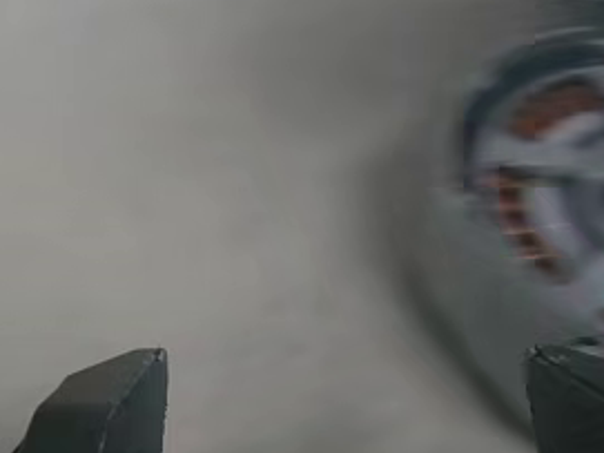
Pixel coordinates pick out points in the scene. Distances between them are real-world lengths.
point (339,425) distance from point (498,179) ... 5 cm
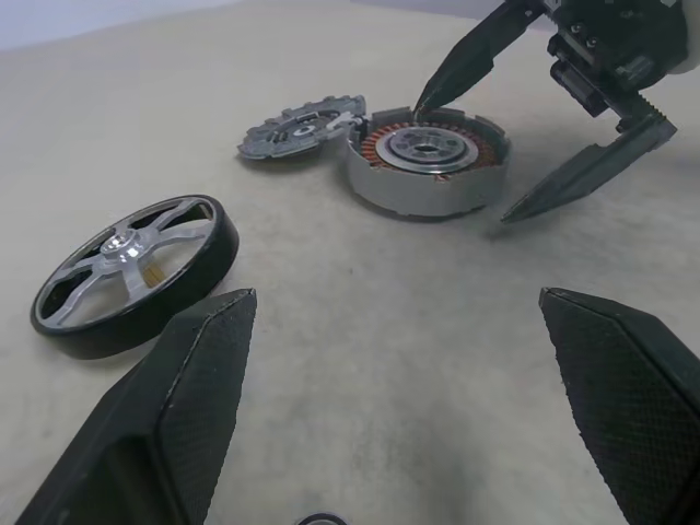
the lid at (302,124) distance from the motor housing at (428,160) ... 10 cm
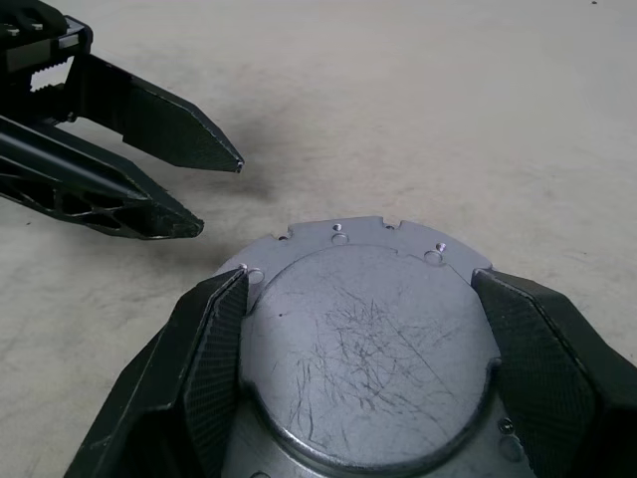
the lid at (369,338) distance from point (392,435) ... 2 cm
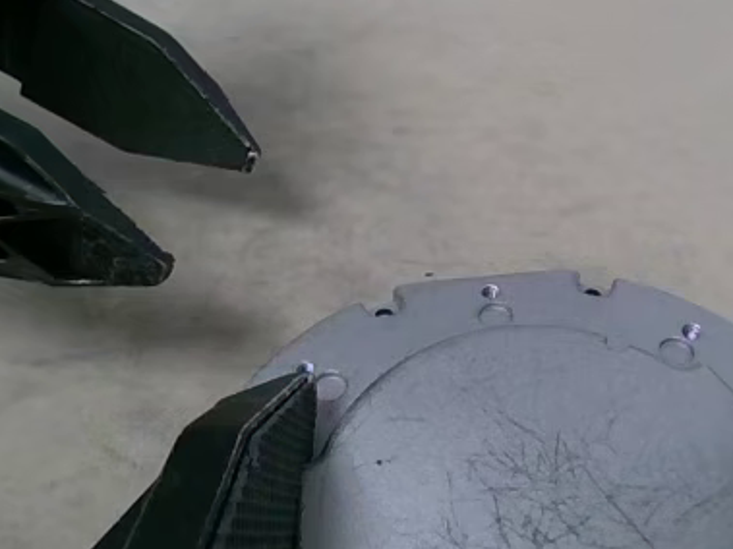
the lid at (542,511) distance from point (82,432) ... 8 cm
